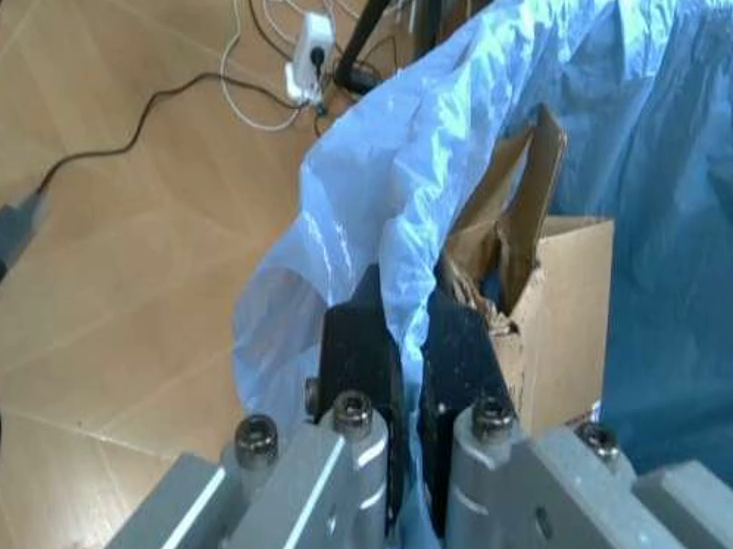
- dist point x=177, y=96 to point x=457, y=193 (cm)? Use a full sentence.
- Going straight from point x=177, y=96 to point x=457, y=193 covers 115.6cm.
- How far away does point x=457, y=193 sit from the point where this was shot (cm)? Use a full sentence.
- In camera coordinates, point x=457, y=193 has a depth of 12.4cm.
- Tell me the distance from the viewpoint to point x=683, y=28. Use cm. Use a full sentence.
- Point x=683, y=28 sits 14.6cm from the camera.
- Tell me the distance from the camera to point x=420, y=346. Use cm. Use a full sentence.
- The scene depth at point x=420, y=346 is 10.5cm.
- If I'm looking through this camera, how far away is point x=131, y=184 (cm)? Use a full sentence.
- Point x=131, y=184 appears at a camera distance of 99.3cm.
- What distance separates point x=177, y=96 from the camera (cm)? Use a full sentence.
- From the look of it, point x=177, y=96 is 113.4cm from the camera.
